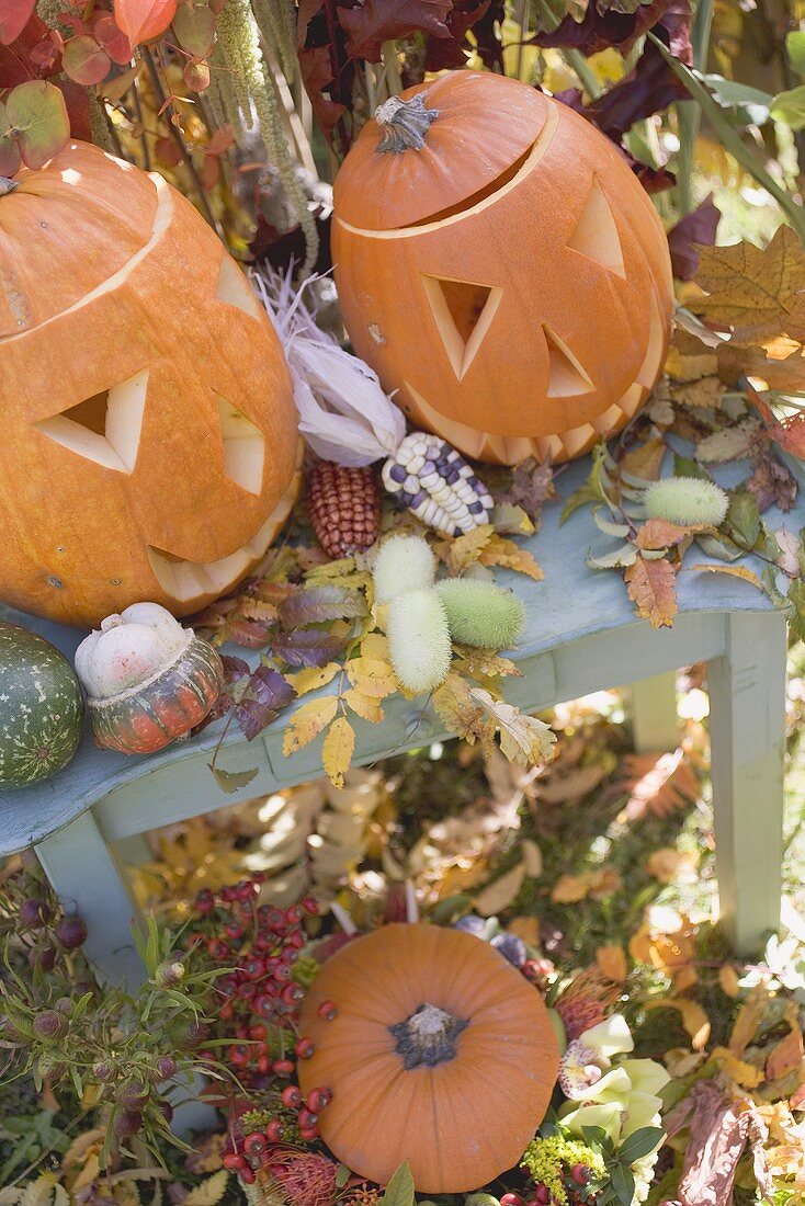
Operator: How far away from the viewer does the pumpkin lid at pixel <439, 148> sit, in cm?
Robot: 112.2
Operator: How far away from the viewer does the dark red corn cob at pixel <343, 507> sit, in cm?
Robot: 120.8
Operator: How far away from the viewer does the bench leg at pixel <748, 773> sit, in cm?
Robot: 127.5
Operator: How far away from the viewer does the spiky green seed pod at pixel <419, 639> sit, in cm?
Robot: 109.2
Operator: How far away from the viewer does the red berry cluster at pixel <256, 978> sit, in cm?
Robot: 121.9
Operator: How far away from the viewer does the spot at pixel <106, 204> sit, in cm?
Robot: 106.1
